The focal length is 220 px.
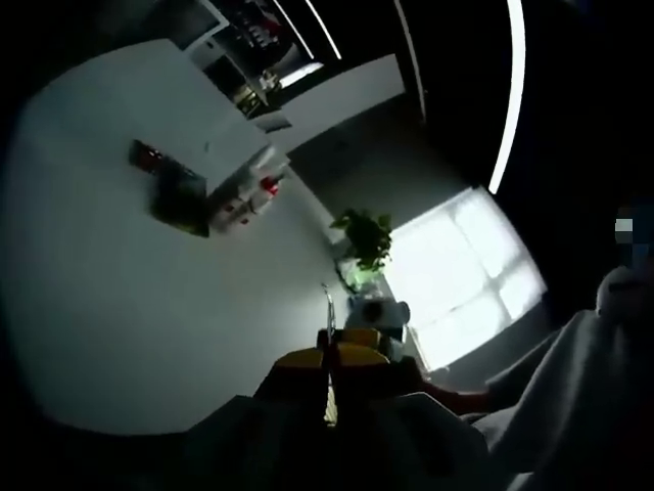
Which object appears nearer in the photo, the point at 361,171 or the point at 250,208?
the point at 250,208

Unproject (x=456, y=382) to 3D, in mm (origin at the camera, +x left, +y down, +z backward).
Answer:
(-1420, 1545, -1793)

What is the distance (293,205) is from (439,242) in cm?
219.7

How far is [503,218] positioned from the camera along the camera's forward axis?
7.315ft

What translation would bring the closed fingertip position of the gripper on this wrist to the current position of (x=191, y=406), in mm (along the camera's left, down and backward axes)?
(155, 131, -30)

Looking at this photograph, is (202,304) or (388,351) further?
(202,304)

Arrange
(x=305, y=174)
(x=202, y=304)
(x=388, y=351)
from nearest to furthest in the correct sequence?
(x=388, y=351), (x=202, y=304), (x=305, y=174)

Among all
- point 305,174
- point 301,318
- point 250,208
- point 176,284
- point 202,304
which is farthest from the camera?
point 305,174

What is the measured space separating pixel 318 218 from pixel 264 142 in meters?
0.55

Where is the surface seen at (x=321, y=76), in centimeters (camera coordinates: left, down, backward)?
(13.1, -231.7, -231.3)

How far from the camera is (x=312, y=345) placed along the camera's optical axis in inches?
19.26

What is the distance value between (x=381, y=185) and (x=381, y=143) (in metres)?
0.84

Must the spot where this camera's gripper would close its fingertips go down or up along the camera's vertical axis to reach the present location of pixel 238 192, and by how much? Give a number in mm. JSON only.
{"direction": "up", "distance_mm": 141}

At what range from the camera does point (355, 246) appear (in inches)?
46.21

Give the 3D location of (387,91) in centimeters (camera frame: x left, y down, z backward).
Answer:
(-83.9, -226.7, -253.7)

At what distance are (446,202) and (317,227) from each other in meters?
2.21

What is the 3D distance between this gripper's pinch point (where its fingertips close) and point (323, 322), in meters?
0.52

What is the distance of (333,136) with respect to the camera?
3.52 meters

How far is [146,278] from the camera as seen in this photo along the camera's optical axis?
192mm

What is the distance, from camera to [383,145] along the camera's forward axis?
3189 millimetres

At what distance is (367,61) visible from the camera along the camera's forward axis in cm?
210.0

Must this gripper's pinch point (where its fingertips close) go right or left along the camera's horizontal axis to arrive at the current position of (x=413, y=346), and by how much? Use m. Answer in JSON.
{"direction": "right", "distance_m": 0.951}

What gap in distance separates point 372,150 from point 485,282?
256.3 centimetres

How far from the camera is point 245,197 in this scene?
1.169 feet

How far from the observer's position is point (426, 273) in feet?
8.03

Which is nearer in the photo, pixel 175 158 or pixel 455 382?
pixel 175 158

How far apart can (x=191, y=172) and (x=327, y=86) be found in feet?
8.91
